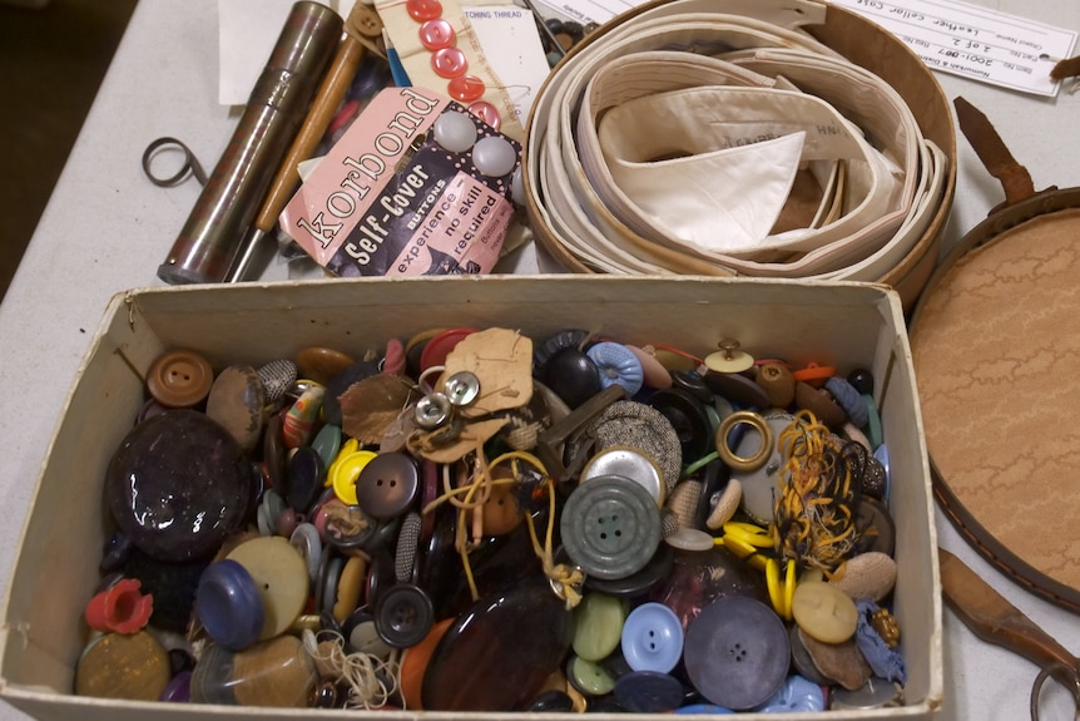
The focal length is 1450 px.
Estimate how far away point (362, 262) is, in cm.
56.4
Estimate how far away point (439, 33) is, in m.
0.603
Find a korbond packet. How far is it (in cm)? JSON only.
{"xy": [401, 196], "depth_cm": 57.0}
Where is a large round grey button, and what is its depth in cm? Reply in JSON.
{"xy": [737, 652], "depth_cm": 46.9}
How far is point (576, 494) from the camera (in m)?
0.483
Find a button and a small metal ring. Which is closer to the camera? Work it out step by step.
Button: pixel (179, 485), depth ≈ 48.8 cm
Small metal ring: pixel (183, 169), depth ≈ 61.5 cm
Comparison: 48.8 < 61.5
Closer to the camera: button
